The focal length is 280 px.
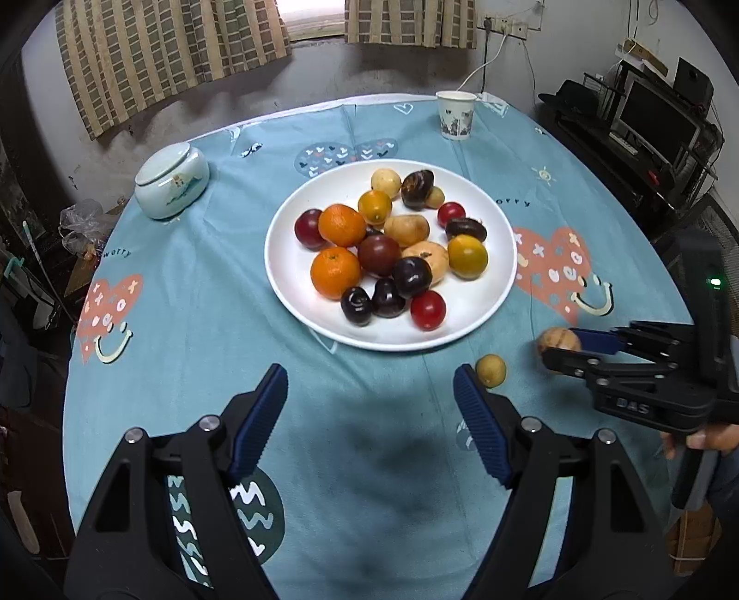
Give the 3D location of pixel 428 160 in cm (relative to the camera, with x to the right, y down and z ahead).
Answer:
(9.0, -20.2, 39.4)

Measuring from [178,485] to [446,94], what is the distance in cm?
64.2

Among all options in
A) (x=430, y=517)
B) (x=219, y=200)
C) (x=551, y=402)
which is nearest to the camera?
(x=430, y=517)

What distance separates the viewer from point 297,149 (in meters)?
0.43

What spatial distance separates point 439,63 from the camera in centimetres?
81.2

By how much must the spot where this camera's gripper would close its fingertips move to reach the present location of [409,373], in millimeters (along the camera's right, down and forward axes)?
(33, 32, 98)

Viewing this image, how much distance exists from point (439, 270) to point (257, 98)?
103.2 centimetres

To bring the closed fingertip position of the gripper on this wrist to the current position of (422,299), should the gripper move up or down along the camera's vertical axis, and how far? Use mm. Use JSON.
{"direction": "up", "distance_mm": 29}

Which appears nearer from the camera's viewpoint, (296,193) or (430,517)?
(430,517)

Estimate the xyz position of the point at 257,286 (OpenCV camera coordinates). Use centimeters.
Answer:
(-11.4, -0.6, 27.5)

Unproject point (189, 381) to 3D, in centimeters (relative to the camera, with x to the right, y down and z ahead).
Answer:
(-17.3, 8.5, 22.3)

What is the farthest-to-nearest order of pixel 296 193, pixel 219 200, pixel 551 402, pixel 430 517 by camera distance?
pixel 219 200
pixel 296 193
pixel 551 402
pixel 430 517

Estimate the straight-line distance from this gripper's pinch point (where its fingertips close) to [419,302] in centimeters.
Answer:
10.6

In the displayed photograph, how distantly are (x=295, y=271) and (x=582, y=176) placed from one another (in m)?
0.49

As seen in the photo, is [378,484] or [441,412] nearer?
[378,484]

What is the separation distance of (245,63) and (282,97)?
24.2 centimetres

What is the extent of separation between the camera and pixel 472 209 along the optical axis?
30.9 cm

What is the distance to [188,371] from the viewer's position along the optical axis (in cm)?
22.9

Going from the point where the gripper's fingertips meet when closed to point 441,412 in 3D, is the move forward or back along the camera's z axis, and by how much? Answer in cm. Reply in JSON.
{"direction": "forward", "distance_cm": 7.8}

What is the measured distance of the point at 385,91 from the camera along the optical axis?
910 millimetres

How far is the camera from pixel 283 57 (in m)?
0.71

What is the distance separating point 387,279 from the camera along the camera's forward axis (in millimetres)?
243

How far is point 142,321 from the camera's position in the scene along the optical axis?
257 millimetres

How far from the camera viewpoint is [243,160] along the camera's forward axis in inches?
16.50

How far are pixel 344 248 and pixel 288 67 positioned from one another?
0.96 meters

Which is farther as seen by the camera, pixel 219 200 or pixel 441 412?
pixel 219 200

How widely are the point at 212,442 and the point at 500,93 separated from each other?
1.40 meters
